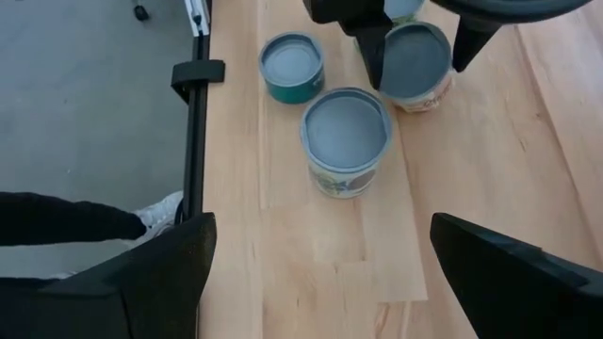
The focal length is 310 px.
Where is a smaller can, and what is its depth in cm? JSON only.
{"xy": [292, 59], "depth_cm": 30.3}
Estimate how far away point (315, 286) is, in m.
0.261
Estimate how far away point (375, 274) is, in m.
0.259
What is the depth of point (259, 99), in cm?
32.7
